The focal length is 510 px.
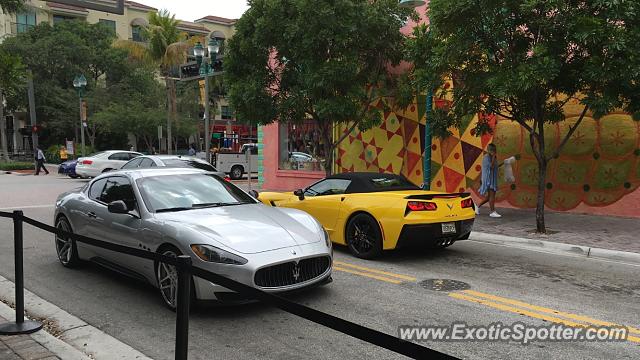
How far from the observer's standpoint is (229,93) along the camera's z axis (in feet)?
46.4

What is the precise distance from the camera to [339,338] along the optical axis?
4453 mm

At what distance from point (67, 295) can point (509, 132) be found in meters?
11.5

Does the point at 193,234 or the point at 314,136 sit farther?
the point at 314,136

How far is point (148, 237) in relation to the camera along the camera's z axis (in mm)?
5352

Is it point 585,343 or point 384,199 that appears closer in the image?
point 585,343

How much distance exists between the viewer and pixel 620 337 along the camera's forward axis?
4.50 meters

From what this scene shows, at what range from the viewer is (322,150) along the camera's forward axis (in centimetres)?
1809

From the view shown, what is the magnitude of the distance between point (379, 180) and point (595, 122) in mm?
6992

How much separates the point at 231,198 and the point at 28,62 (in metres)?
45.0

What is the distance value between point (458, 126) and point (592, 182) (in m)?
3.98

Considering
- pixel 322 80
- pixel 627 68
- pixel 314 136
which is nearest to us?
pixel 627 68

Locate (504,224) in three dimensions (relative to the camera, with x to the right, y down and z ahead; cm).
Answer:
(406, 98, 1124)

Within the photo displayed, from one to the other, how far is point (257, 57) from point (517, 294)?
9965 millimetres

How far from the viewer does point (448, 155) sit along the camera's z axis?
14.8m

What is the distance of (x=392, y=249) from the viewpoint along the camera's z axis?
7418mm

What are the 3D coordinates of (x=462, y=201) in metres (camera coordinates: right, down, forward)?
(2.17, 0.33, 7.76)

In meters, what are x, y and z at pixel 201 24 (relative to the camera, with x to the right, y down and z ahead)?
(-14.76, -19.38, 63.59)

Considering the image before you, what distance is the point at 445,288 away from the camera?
240 inches

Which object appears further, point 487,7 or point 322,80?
point 322,80

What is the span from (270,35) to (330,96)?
2222 mm

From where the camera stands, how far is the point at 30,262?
736 cm

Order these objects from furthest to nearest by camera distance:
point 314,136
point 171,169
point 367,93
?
point 314,136 > point 367,93 > point 171,169
